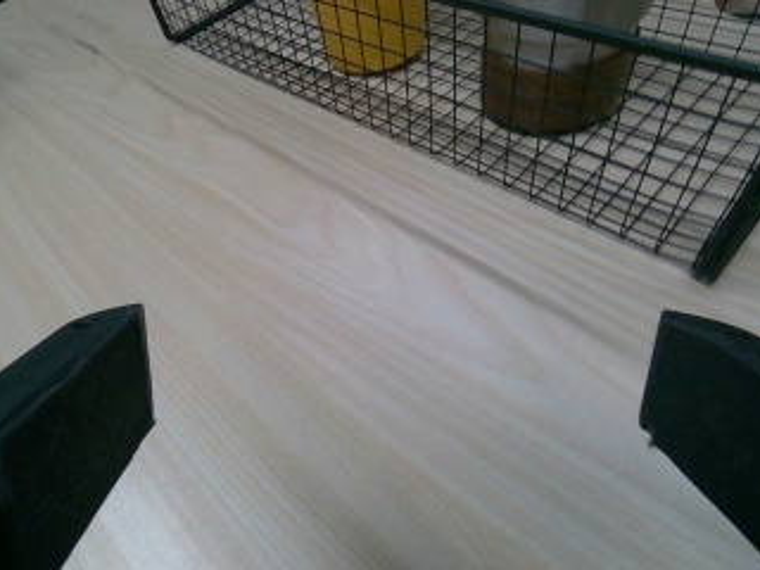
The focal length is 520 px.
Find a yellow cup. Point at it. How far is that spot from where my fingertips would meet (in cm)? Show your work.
Where the fingertips would meet: at (384, 315), depth ≈ 11.2 cm
Yellow cup: at (374, 29), depth ≈ 27.9 cm
Forward = object depth - fingertip depth = 27.9 - 11.2 = 16.7 cm
Right of the fingertips ≈ 0.8 cm
Down from the fingertips ≈ -14.5 cm
Straight-line distance = sqrt(forward^2 + right^2 + down^2) = sqrt(16.7^2 + 0.8^2 + (-14.5)^2) = 22.1 cm
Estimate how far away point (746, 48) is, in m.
0.261
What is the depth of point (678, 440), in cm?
8.3
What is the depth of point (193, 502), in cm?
16.5
